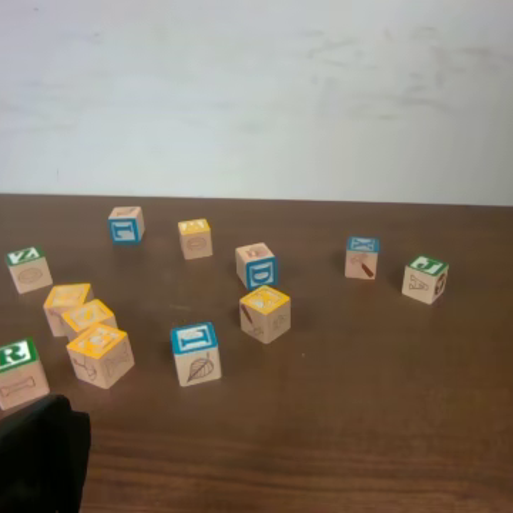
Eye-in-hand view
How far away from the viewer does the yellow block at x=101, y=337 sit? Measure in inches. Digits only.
13.1
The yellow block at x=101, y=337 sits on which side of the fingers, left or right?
left
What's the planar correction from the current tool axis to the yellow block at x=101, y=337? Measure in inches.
left 5.8, down 4.8
